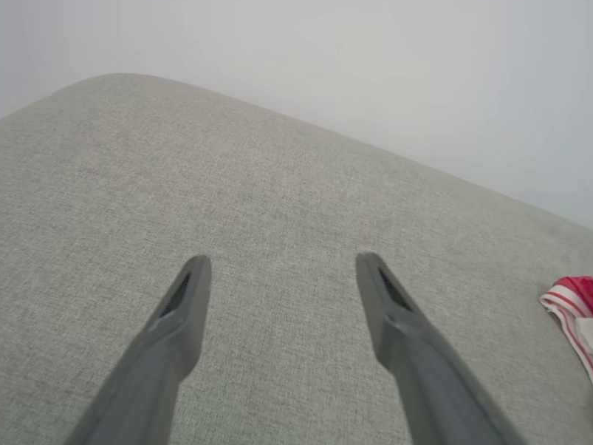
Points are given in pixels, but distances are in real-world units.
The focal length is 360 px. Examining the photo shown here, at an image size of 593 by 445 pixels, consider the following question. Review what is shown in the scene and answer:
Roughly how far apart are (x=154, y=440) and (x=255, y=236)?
0.656 feet

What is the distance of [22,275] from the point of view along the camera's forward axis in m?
0.195

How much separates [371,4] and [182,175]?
42.1 cm

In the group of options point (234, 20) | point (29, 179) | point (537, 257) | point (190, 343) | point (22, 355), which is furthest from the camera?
point (234, 20)

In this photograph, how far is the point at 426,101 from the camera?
60.3 centimetres

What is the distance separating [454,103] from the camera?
0.602m

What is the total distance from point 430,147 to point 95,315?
604 millimetres

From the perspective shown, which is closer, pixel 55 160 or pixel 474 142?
pixel 55 160

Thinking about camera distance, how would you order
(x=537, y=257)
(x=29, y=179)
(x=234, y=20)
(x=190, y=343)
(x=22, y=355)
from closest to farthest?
1. (x=190, y=343)
2. (x=22, y=355)
3. (x=29, y=179)
4. (x=537, y=257)
5. (x=234, y=20)

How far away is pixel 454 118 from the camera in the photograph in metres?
0.615

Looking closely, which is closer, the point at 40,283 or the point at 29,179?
the point at 40,283

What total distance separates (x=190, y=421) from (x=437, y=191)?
0.337m

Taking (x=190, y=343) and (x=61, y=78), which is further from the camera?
(x=61, y=78)

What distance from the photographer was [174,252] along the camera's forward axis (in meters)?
0.232

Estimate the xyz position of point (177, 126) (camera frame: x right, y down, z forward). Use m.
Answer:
(-0.119, -0.097, 0.359)

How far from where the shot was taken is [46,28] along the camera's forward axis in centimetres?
60.3

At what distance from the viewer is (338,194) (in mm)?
335

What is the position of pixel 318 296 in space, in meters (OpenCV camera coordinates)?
(0.014, 0.048, 0.238)

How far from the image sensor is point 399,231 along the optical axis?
0.315 metres

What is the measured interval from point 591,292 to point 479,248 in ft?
0.282

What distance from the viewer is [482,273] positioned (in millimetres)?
303

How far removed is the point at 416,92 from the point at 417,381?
60.7 centimetres

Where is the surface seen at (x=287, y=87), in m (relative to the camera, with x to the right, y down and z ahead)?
(-0.015, -0.232, 0.615)
